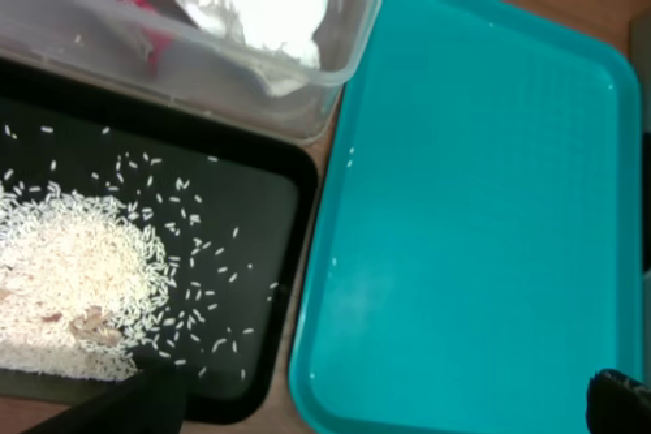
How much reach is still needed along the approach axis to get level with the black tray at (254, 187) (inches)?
9.2 inches
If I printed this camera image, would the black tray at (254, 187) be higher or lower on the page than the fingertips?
higher
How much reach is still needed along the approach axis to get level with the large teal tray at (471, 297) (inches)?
8.9 inches
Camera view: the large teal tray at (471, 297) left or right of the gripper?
right
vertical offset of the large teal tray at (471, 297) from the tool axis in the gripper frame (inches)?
5.2 inches down
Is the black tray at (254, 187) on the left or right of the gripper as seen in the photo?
left
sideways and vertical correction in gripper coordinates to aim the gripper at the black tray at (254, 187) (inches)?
4.0 inches left / 1.4 inches down
